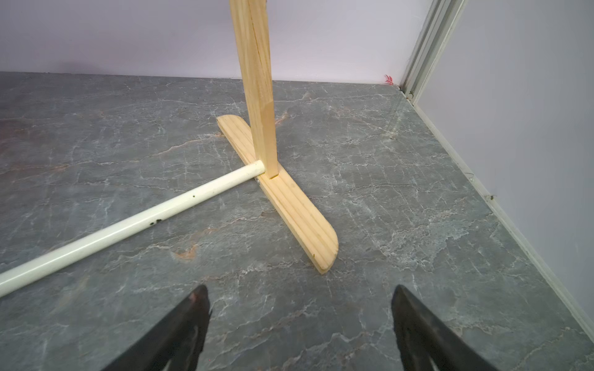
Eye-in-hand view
What's the spacing between the jaw tips and the white rod at pixel [62, 258]? Give it in meters. Just the number.
0.189
